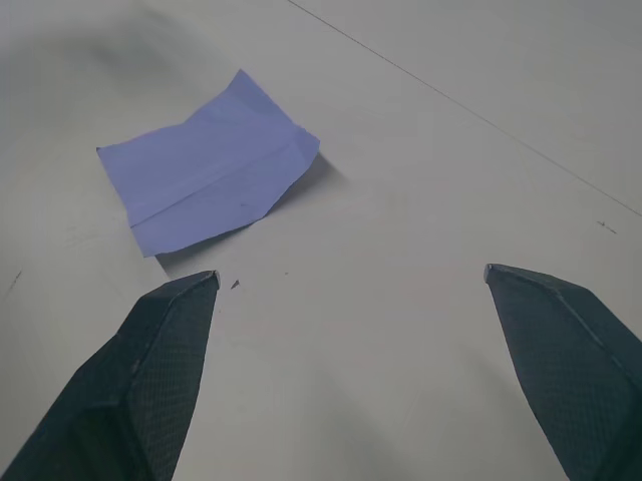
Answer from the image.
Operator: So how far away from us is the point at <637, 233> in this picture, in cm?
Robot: 22.2 cm
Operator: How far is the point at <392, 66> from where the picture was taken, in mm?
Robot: 342 mm
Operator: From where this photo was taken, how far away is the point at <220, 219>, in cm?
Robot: 24.9 cm
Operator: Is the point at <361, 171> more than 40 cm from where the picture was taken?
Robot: No
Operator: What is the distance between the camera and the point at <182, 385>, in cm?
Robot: 7.5 cm
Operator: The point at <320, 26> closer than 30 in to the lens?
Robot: Yes
